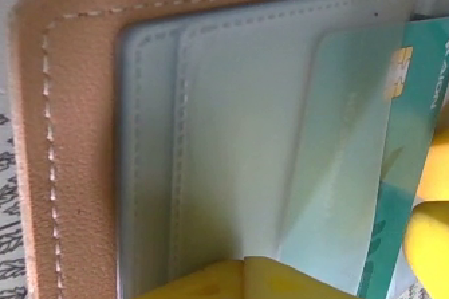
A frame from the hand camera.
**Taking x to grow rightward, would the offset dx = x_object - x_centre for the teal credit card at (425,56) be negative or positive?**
positive

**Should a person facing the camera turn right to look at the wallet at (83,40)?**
yes

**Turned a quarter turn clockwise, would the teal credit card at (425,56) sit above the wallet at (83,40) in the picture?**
no

